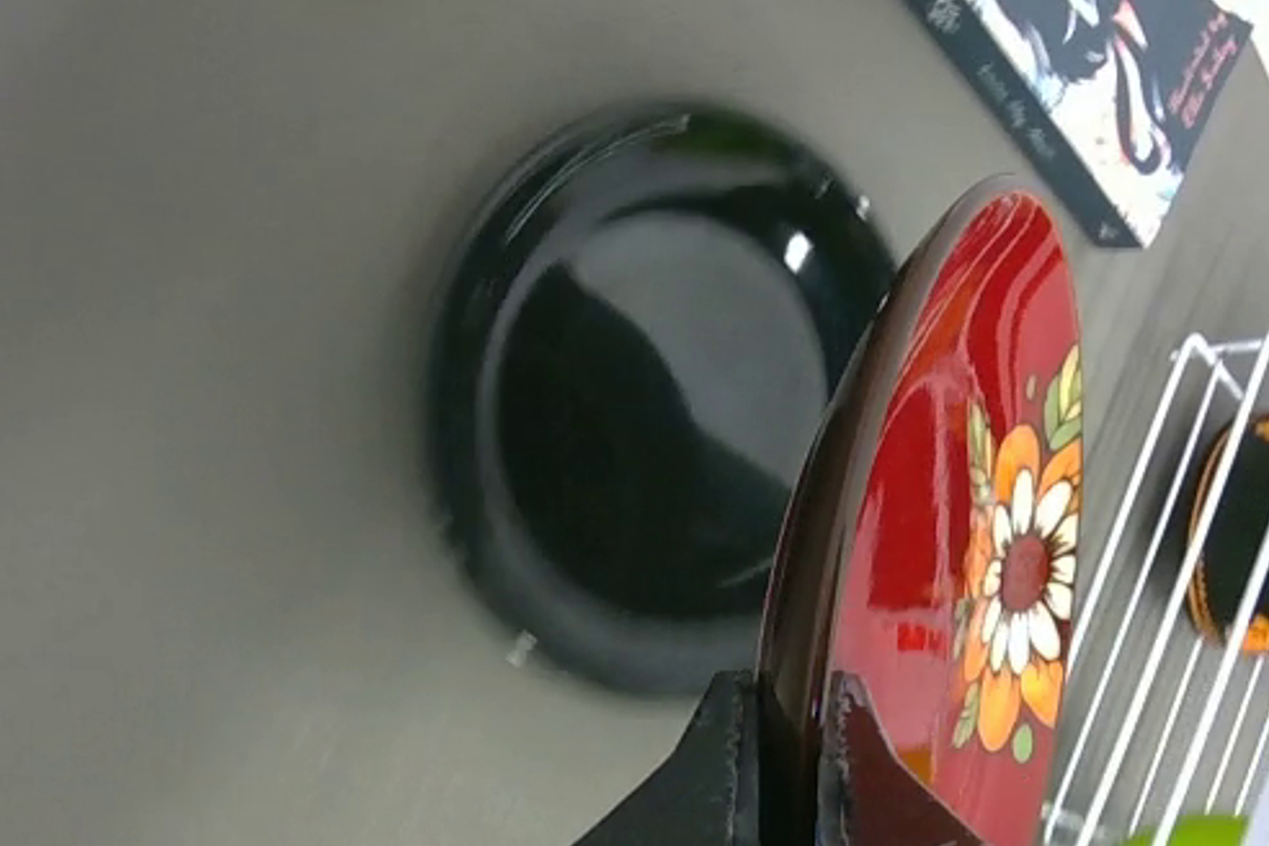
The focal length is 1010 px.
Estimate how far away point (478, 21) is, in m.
0.218
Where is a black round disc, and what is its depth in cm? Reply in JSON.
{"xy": [666, 285], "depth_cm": 25.1}
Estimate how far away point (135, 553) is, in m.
0.196
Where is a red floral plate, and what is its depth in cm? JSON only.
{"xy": [924, 568], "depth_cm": 19.7}
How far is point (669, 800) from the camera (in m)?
0.096
